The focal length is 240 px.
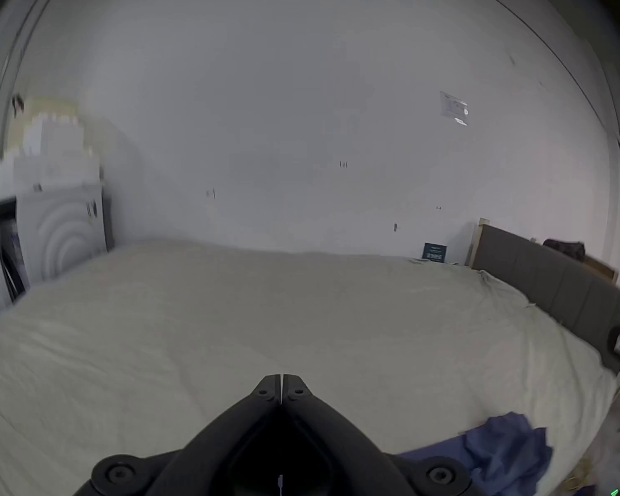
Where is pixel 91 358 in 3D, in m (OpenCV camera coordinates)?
(-0.399, 0.194, 0.268)

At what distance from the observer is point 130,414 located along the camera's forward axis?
0.679ft

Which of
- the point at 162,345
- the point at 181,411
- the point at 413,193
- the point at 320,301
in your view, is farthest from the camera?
the point at 413,193

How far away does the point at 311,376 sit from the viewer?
1.221 feet

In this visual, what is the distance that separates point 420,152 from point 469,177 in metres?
0.393

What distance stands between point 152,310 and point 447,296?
38.10 inches

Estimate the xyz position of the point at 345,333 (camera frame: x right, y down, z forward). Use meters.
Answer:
(0.086, 0.196, 0.518)

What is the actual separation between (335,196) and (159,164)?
917mm

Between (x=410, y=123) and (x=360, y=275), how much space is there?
2.899 ft

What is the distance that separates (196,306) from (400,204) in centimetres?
110.2

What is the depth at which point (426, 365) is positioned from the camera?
434 mm

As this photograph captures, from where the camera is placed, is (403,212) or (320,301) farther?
(403,212)

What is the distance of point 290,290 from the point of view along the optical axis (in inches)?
27.42

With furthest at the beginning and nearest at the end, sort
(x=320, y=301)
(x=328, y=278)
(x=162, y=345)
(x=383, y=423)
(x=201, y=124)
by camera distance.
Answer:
(x=201, y=124), (x=328, y=278), (x=320, y=301), (x=162, y=345), (x=383, y=423)

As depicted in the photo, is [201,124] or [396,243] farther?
[396,243]

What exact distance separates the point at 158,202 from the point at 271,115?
2.370ft

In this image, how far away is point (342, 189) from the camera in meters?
1.156

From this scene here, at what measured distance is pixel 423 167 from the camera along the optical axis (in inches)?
46.28

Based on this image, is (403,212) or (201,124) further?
(403,212)

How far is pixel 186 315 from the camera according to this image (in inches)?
18.73

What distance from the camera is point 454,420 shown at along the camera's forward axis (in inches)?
11.43

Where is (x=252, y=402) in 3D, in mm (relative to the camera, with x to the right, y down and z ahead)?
(-21, 60, 76)

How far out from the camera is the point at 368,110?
3.501ft
